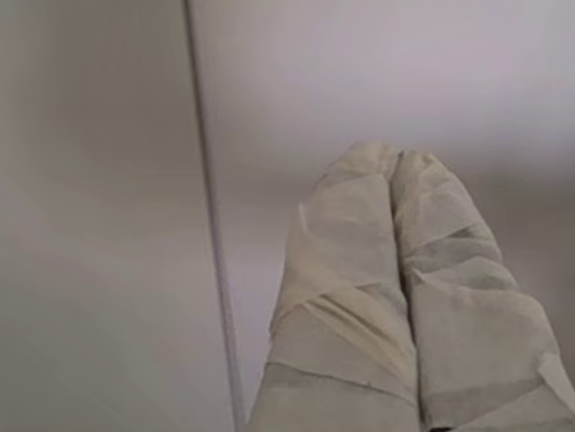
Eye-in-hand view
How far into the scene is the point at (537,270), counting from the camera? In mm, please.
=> 700 mm
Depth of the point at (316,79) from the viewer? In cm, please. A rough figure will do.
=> 58 cm
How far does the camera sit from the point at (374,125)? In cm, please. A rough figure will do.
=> 60 cm
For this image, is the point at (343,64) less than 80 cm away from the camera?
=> yep
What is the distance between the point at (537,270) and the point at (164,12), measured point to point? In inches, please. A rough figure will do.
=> 14 in
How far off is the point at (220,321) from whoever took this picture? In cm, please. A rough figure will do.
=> 78 cm
